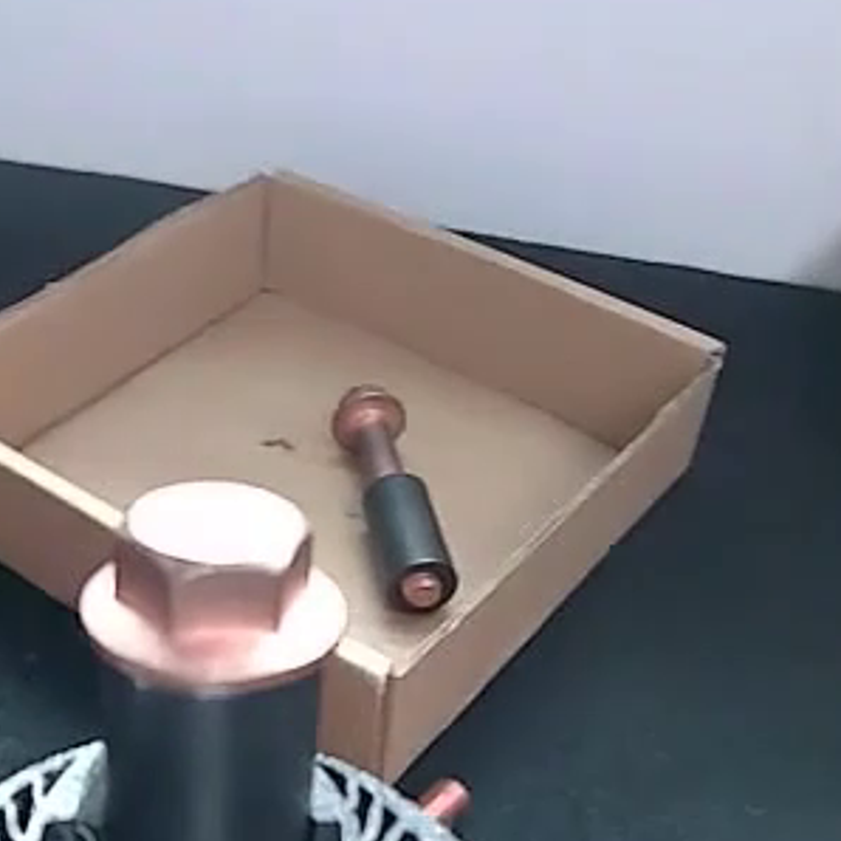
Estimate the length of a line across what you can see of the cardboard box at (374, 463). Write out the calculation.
Real size ≈ 17.0 cm
Edge pixels: (55, 282), (581, 581)
Apparent size = √((581 - 55)² + (581 - 282)²) = 605 px
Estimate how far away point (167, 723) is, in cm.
11.0
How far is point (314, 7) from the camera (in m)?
0.45
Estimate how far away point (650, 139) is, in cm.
44.0
